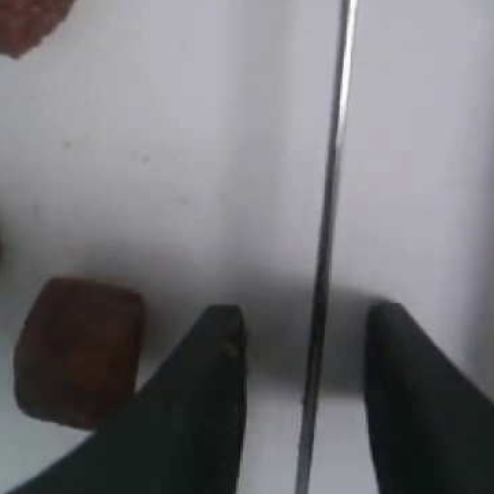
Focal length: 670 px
**relative position of the thin metal skewer wrt fingertips in gripper coords
Answer in mm. Roughly is fine.**
Right 3 mm, up 10 mm, forward 5 mm

**To get the tool pointing straight at the tray @ column 143, row 153, which way do I go and by how much? Answer in mm. Roughly is fine.**
Left 29 mm, up 34 mm

**tcp to the tray @ column 143, row 153 along the approach axis, how far
Answer in mm. Roughly is fine.**
13 mm

